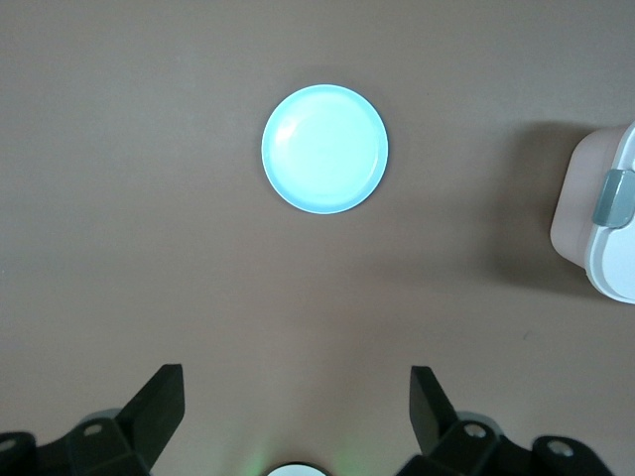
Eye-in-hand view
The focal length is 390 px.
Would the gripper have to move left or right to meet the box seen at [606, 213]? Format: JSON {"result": "right"}
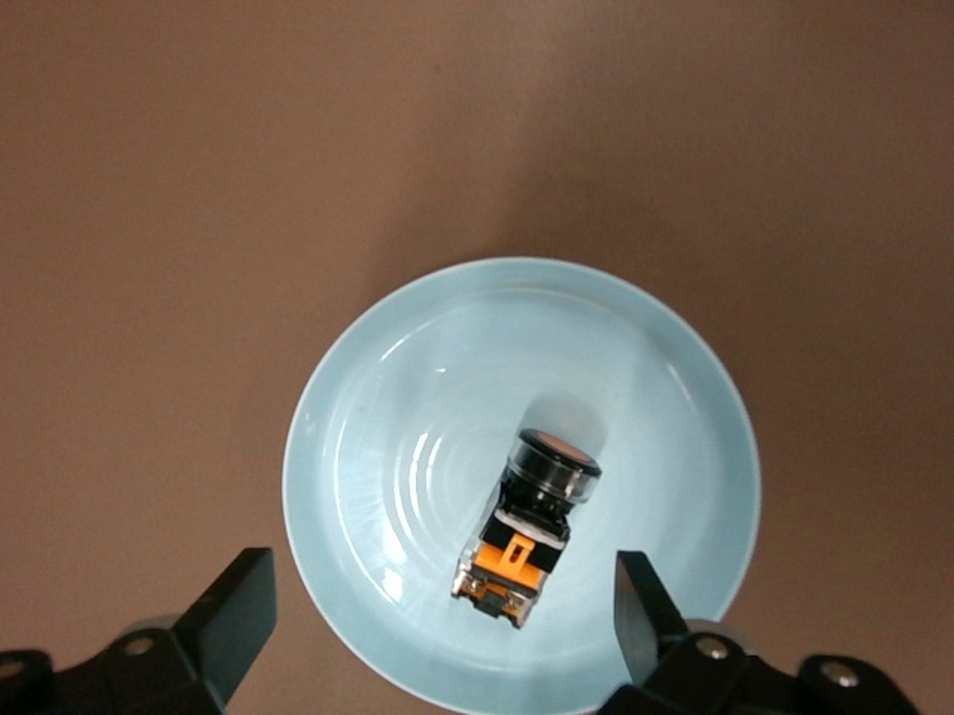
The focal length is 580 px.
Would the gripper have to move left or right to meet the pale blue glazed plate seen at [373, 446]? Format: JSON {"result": "left"}
